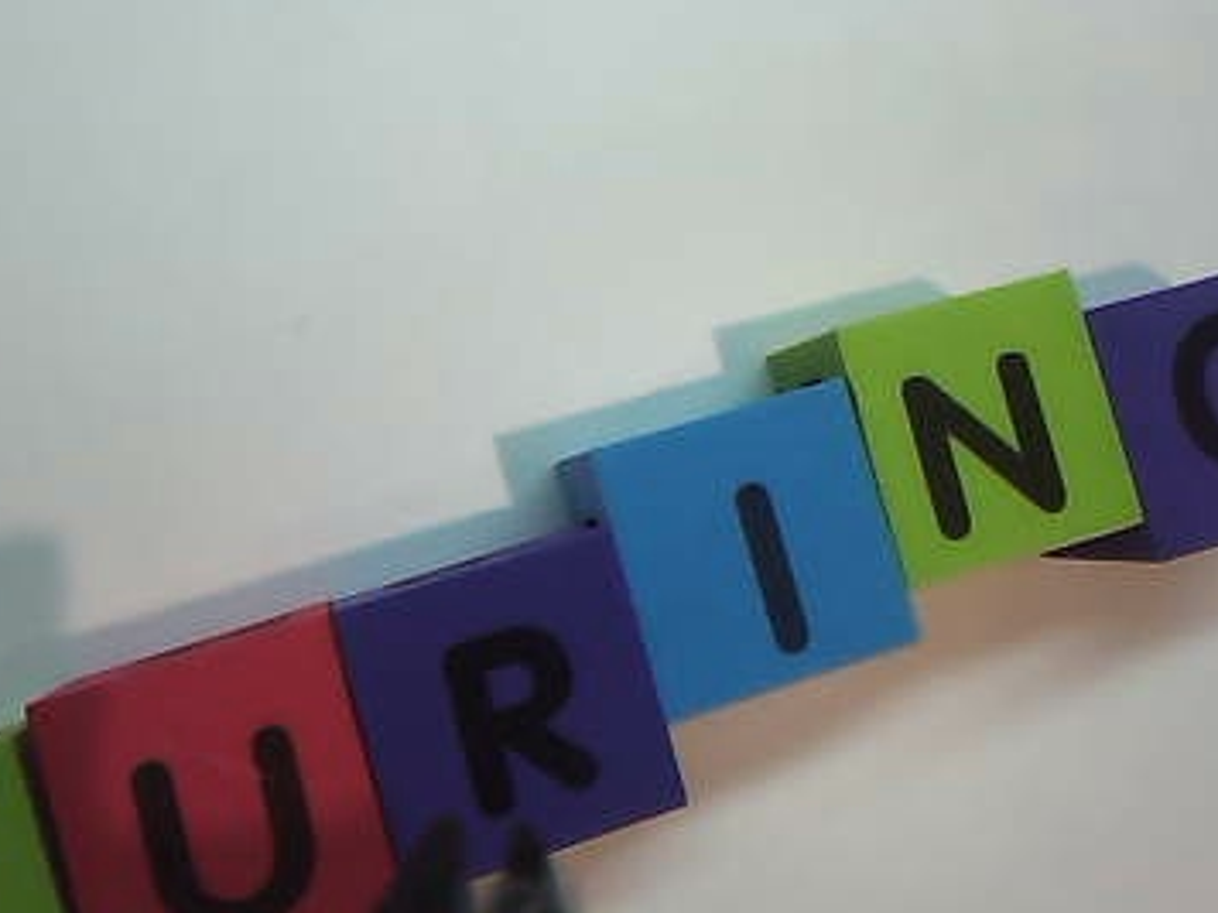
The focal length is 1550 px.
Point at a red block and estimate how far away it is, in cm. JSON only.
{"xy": [203, 771], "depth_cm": 25.9}
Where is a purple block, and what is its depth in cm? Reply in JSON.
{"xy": [501, 671], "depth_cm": 26.9}
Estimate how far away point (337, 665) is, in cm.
26.5
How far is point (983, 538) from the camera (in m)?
0.29
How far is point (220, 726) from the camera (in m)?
0.26
